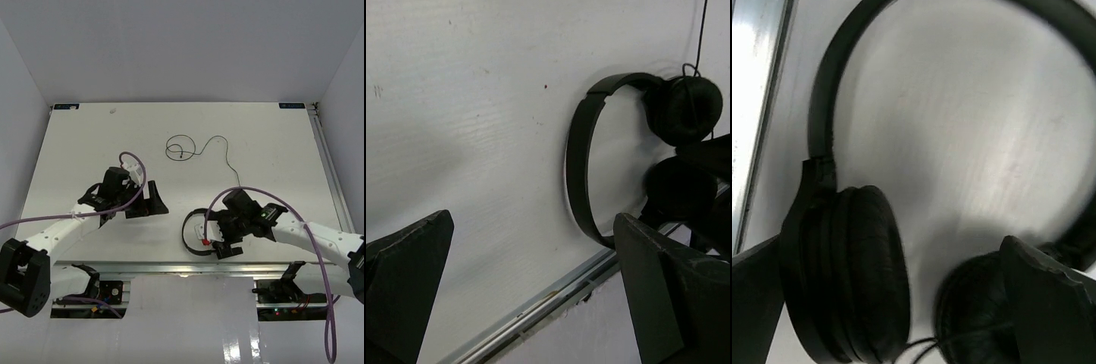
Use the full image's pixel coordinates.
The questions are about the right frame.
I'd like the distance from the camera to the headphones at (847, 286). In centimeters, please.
12 cm
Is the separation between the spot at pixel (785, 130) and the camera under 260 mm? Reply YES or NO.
YES
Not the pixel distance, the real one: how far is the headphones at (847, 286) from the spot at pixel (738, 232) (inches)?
3 in
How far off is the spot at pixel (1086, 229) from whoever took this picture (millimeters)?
199 mm
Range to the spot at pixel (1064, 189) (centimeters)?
20 cm
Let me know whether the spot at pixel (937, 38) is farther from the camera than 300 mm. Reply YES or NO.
NO
